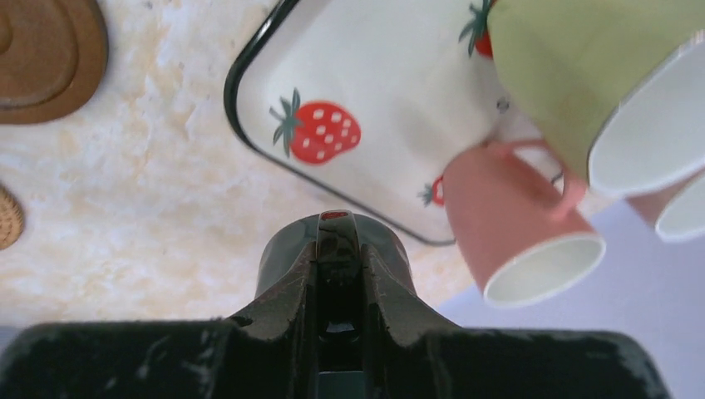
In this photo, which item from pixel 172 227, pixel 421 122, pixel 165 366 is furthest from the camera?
pixel 172 227

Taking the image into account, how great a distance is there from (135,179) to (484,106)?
0.247 metres

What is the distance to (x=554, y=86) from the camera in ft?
0.492

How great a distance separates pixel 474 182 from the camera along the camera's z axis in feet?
0.842

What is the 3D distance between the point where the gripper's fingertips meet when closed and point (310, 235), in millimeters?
21

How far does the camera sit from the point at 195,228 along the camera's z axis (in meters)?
0.288

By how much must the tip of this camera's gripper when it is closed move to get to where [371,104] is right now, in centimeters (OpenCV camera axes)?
(1.6, -8.4, 8.5)

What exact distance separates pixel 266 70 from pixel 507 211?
0.169 meters

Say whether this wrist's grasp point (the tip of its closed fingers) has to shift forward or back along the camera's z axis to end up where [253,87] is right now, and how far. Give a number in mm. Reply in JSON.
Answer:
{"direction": "forward", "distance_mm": 59}

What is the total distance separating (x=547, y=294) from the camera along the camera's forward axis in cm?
26.0

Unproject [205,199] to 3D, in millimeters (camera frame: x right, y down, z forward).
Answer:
(-110, -2, 268)

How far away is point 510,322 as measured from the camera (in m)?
0.457

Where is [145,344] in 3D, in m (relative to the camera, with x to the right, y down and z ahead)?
(-0.019, 0.013, 0.032)

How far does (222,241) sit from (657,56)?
296 mm

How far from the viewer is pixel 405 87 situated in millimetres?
230

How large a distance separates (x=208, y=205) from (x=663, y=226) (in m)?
0.292

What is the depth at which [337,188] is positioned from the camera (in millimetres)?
281

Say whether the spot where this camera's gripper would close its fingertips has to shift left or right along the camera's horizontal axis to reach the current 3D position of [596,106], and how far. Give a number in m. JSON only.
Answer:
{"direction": "right", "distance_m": 0.092}

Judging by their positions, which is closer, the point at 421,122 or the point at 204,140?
the point at 204,140

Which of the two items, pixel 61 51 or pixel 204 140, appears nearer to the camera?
pixel 61 51

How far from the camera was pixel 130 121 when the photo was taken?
0.211 metres

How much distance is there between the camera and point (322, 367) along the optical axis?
12.7 cm

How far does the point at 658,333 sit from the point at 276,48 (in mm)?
445

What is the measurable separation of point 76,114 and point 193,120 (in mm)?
61

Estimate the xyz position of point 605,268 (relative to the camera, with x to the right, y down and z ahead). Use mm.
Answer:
(290, 76, 408)

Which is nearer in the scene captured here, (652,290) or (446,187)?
(446,187)

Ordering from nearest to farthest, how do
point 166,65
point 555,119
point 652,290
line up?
1. point 555,119
2. point 166,65
3. point 652,290
